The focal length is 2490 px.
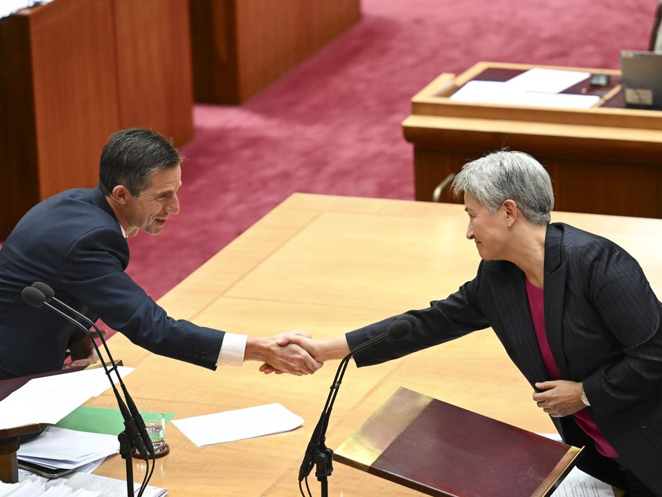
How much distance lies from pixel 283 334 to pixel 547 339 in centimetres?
134

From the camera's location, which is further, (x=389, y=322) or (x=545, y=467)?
(x=389, y=322)

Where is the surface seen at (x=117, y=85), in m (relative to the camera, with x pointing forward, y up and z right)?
(12.46, 0.81, -1.07)

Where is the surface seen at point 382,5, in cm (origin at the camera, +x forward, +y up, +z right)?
(1971, 192, 41)

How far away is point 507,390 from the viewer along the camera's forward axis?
6.24 metres

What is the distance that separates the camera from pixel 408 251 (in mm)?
8160

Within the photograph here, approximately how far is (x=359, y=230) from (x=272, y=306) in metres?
1.28

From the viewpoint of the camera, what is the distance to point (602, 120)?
9537mm

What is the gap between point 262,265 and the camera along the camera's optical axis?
26.2 ft

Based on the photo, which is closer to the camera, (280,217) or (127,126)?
(280,217)

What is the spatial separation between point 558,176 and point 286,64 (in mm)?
7047

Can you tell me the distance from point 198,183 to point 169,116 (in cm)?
67

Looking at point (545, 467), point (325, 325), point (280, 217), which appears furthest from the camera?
point (280, 217)

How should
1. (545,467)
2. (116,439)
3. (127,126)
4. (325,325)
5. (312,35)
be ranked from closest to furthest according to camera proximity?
(545,467) → (116,439) → (325,325) → (127,126) → (312,35)

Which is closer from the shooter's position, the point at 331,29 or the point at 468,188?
the point at 468,188

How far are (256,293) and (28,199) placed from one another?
389cm

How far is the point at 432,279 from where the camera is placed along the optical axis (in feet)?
25.2

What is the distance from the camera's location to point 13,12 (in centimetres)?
1083

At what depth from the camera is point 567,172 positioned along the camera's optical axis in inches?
379

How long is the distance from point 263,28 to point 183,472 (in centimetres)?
1028

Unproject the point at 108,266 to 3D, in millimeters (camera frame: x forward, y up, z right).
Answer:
(5888, -42, -526)

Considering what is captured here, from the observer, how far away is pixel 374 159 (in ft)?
45.3

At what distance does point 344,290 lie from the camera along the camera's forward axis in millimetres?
7587
